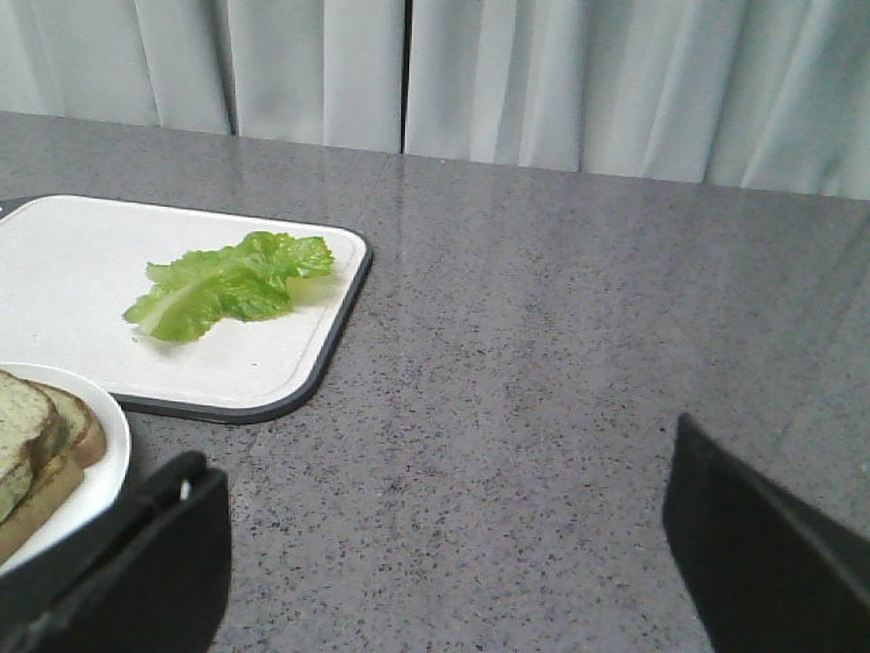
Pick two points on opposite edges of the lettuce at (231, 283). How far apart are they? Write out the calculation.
Physical size: about 14.8 cm
Edge pixels: (123, 316), (331, 254)
Size in the image = sqrt((331 - 123)^2 + (316 - 254)^2) = 217 px
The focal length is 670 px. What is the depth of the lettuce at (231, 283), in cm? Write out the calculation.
Depth = focal length * physical size / size in the image = 670 * 14.8 / 217 = 45.7 cm
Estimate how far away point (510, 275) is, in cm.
55.2
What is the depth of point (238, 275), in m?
0.481
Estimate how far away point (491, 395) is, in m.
0.424
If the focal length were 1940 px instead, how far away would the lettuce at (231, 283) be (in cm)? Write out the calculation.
Depth = focal length * physical size / size in the image = 1940 * 14.8 / 217 = 132.3 cm
